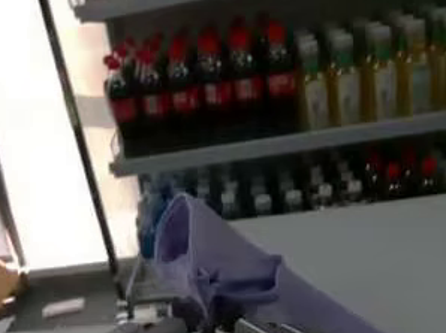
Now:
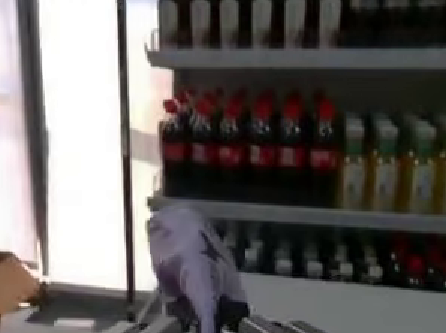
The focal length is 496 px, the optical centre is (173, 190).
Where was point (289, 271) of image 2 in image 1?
[269, 205]
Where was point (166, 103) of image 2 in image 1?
[107, 60]
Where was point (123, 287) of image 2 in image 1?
[104, 259]
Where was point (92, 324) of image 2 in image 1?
[82, 304]
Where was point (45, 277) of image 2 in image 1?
[23, 267]
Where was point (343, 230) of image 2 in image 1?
[314, 152]
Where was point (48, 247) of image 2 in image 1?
[18, 236]
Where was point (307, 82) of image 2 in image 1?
[247, 7]
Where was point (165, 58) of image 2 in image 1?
[94, 11]
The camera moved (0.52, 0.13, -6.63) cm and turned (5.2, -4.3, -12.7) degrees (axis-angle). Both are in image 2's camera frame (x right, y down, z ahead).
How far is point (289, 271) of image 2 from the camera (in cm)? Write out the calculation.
In image 1: (269, 205)
Lens distortion: small
Corrected for the turn = (269, 205) rotated by (-5.2, 4.3, 12.7) degrees = (298, 276)
Shift in x = 298 - 289 = 9 px, too small to triangulate
Depth by eye ≈ 120.3 cm
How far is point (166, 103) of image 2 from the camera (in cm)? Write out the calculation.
In image 1: (107, 60)
Lens distortion: small
Corrected for the turn = (107, 60) rotated by (-5.2, 4.3, 12.7) degrees = (170, 100)
Shift in x = 170 - 166 = 4 px, too small to triangulate
Depth by eye ≈ 123.8 cm
